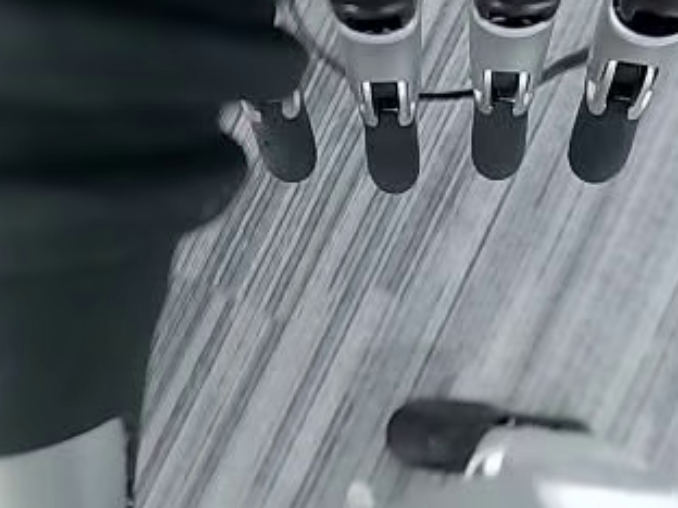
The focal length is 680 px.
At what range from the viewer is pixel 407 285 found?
22.63 inches

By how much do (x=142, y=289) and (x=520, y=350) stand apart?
0.517 meters

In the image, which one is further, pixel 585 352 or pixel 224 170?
pixel 585 352

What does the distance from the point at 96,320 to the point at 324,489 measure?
0.526 metres

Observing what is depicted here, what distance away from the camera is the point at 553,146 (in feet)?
1.899

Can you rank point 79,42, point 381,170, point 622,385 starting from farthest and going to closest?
point 622,385
point 381,170
point 79,42

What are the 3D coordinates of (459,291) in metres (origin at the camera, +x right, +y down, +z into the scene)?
(0.101, 0.032, 0.566)

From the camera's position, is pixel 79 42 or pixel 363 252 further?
pixel 363 252

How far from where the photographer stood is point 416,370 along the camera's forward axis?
1.835 ft

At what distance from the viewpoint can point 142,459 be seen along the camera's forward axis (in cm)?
58.1

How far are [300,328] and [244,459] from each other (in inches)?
4.75

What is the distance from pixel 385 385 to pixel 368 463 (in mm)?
66

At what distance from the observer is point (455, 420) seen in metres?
0.543

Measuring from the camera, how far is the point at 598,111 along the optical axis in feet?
0.535

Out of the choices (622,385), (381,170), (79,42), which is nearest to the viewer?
(79,42)

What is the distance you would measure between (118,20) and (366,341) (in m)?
0.527

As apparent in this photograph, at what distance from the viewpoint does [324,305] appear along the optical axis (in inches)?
22.92

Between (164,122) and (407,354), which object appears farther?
(407,354)

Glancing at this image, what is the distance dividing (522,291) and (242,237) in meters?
0.244

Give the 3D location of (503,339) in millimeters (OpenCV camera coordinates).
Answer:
(135, 70, 553)

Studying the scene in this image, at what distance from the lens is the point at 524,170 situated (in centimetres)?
57.9

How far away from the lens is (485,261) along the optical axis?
56.8 centimetres

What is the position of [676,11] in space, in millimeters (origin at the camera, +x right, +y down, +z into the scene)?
(58, -41, 122)
